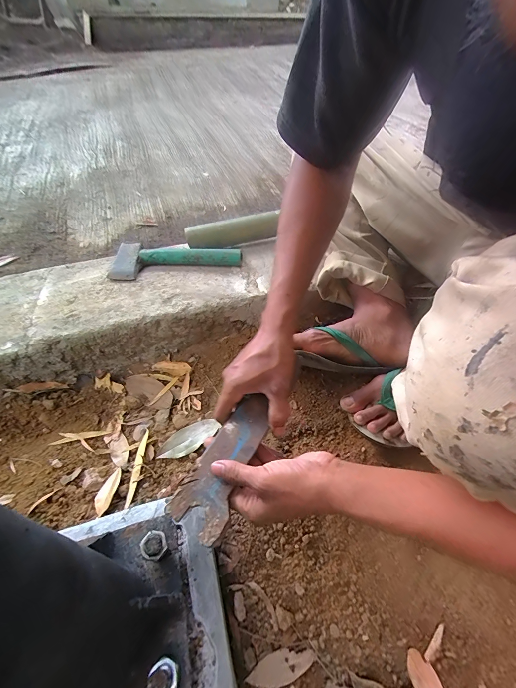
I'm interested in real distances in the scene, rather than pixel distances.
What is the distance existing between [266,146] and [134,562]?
61.85 inches

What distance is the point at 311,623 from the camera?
0.339 m

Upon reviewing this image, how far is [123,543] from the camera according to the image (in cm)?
30.9

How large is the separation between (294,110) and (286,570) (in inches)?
21.17

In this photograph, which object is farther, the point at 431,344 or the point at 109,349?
the point at 109,349

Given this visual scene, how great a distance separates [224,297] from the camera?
1.812 ft

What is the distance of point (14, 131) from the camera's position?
146.7 cm

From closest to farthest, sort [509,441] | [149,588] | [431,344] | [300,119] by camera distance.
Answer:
1. [509,441]
2. [431,344]
3. [149,588]
4. [300,119]

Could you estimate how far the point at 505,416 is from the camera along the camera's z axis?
0.368ft

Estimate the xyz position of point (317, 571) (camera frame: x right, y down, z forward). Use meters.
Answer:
(0.075, 0.287, 0.371)

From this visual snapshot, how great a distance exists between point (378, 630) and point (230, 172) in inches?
52.82

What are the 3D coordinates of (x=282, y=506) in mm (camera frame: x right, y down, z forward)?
(24, 156, 283)

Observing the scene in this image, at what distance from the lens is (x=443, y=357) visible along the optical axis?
141 mm

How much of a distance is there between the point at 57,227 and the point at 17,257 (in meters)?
0.157

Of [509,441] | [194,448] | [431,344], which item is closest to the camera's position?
[509,441]

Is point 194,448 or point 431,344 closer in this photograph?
point 431,344

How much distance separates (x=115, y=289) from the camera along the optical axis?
1.877 feet

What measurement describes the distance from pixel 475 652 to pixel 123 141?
1.912m

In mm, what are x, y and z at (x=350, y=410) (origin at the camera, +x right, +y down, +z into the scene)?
(149, 108, 476)

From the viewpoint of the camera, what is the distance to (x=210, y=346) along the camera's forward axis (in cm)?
59.8

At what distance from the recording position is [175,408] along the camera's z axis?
1.711ft
